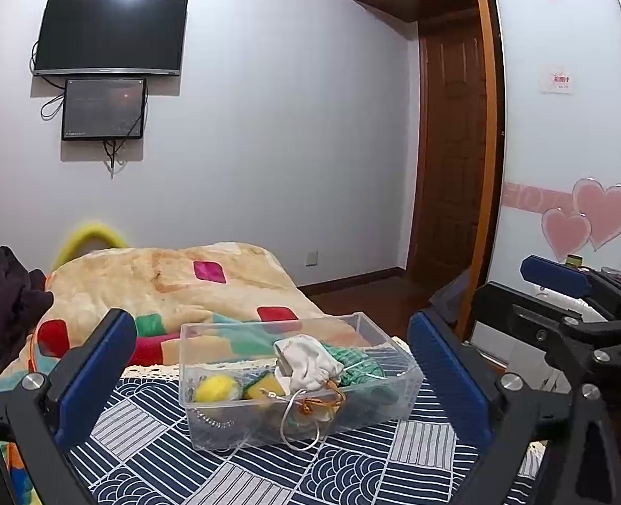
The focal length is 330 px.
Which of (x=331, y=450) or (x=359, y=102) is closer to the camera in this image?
(x=331, y=450)

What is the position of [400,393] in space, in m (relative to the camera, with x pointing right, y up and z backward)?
(0.104, -0.159, -0.337)

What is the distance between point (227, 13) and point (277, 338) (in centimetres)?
170.4

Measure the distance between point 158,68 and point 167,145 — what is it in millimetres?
387

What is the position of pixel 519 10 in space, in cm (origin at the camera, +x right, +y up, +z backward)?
(96.5, 99.8, -92.5)

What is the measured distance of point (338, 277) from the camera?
2.320 metres

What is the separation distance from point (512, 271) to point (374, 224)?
124.3 cm

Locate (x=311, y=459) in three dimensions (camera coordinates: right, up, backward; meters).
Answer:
(0.007, -0.214, -0.292)

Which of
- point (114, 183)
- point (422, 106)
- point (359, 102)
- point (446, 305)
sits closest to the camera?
point (114, 183)

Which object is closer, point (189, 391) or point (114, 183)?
point (189, 391)

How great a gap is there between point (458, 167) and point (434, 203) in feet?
1.096

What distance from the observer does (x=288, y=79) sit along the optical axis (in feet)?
5.518

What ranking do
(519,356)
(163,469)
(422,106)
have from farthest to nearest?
(422,106) → (519,356) → (163,469)

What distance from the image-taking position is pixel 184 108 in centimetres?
142.1

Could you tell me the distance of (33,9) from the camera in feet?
2.611

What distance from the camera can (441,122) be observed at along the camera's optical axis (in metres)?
2.103

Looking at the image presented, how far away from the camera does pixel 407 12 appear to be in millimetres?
1891

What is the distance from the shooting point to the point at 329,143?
6.448ft

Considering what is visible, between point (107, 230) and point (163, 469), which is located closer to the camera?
point (163, 469)

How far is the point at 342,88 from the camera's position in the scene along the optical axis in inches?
74.97

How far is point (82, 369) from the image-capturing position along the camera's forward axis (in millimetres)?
73

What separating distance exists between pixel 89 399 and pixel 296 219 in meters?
1.924

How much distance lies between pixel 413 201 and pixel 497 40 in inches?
58.21
